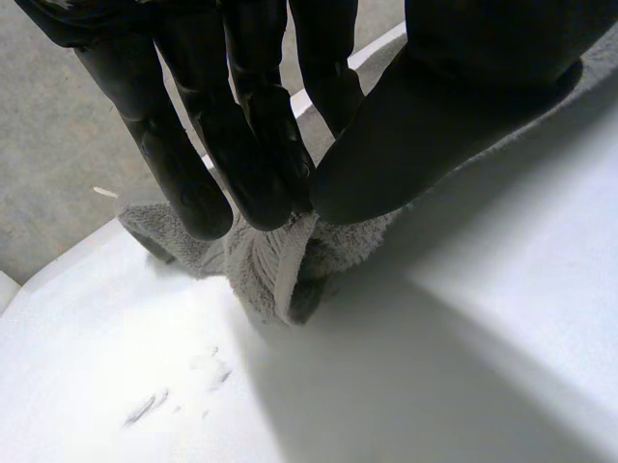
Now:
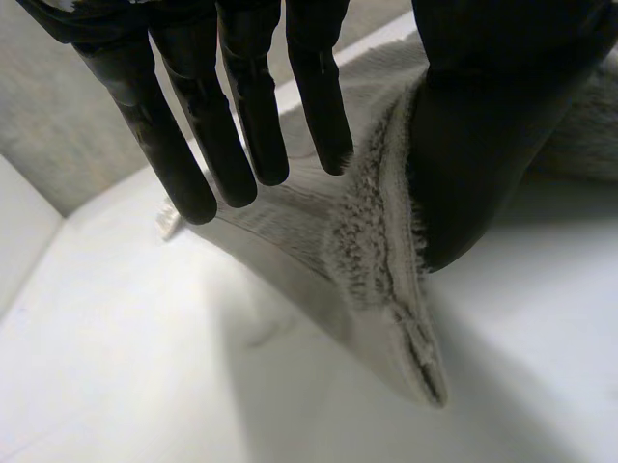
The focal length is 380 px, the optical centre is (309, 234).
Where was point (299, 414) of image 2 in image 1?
out of view
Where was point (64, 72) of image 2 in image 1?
[12, 148]
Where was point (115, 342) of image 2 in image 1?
[27, 423]
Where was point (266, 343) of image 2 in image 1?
[142, 418]
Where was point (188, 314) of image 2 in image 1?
[91, 391]
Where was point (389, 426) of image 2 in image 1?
out of view
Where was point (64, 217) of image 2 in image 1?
[20, 285]
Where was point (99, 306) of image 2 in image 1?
[25, 384]
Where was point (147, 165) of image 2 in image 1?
[101, 226]
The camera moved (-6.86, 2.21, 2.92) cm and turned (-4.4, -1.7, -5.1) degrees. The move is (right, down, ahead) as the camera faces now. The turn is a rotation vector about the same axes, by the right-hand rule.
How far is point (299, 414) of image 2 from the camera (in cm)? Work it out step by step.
In image 1: out of view, so can't triangulate
Depth ≈ 14.0 cm
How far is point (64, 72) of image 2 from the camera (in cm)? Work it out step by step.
In image 1: (12, 148)
Lens distortion: small
With the camera's turn undone = (12, 148) rotated by (4.4, 1.7, 5.1) degrees = (33, 93)
Disparity in x = 33 - 64 = -31 px
Pixels from centre = 33 - 309 = -276 px
Depth = (focal length * move right - pixels from centre * move ahead) / disparity = (380 * (-6.86) - (-276) * 2.92) / (-31) = (-2606.8 - (-805.92)) / (-31) = -1800.88 / (-31) = 58.1 cm
